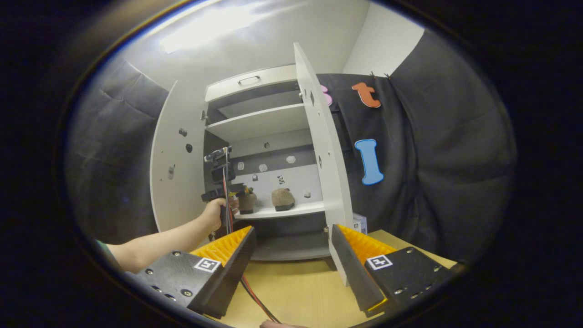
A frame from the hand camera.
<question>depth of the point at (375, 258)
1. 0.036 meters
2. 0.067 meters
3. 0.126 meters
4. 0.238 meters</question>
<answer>2.</answer>
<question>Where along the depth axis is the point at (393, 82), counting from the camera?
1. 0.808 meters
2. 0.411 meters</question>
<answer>1.</answer>
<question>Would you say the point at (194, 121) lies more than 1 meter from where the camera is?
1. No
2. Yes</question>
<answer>1.</answer>
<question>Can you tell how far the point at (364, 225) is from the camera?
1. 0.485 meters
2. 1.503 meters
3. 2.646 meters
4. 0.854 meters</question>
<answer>1.</answer>
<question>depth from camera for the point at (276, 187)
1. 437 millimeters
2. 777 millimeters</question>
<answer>2.</answer>
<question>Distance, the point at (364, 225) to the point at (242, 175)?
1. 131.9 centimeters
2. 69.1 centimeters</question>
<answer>2.</answer>
